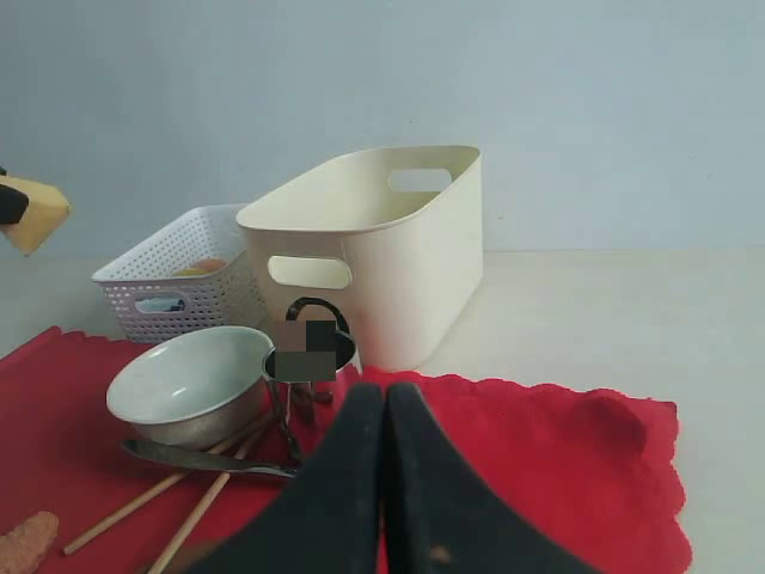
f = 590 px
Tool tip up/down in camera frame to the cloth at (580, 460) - down
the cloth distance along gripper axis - 17.1 cm
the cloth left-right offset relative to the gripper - 11.5 cm right
